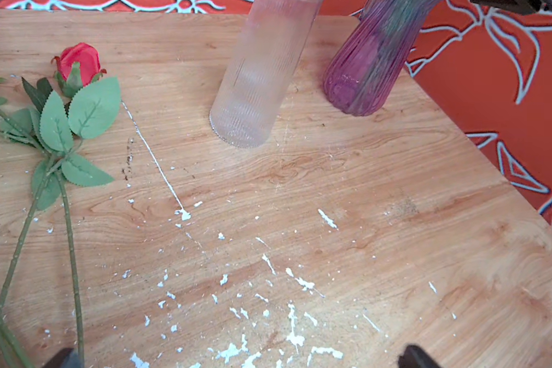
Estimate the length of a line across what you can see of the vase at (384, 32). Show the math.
Actual size ≈ 8.5 cm
Endpoints: (360, 16), (411, 50)
Size in the image = sqrt((411 - 360)^2 + (50 - 16)^2) = 61 px
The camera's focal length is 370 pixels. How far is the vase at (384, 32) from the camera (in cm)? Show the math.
Distance = focal length * actual size / size in the image = 370 * 8.5 / 61 = 51.6 cm
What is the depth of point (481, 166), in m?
0.611
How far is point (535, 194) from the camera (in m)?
0.649
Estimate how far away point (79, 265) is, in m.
0.333
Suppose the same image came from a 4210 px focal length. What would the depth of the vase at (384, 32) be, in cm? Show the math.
Distance = focal length * actual size / size in the image = 4210 * 8.5 / 61 = 586.6 cm
